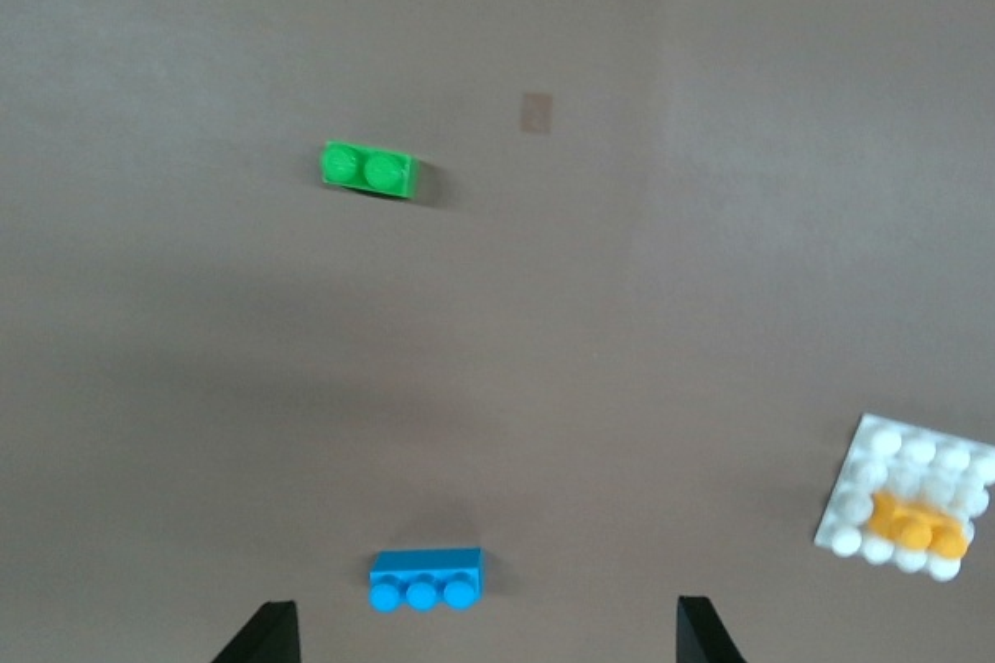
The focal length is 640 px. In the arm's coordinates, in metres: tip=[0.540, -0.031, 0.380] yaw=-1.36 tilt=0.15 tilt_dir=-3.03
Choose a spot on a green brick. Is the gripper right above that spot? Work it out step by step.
Green brick: at (352, 165)
Going straight down, the gripper lands at: (525, 336)
Error right in the picture ≈ -0.122 m
Error up in the picture ≈ 0.138 m
Picture right, in the arm's axes = (cos(yaw), sin(yaw)) = (cos(-1.36), sin(-1.36)) = (0.209, -0.978)
Picture up, in the arm's axes = (-sin(yaw), cos(yaw)) = (0.978, 0.209)
Move = error right × picture right + error up × picture up = -0.122 × (0.209, -0.978) + 0.138 × (0.978, 0.209) = (0.109, 0.148) m
Target = tip + move = (0.540, -0.031) + (0.109, 0.148) = (0.649, 0.117) m
Distance to move = √(0.109² + 0.148²) = 0.184 m
Lined up (within 0.02 m)? 0.184 ≥ 0.02, so no
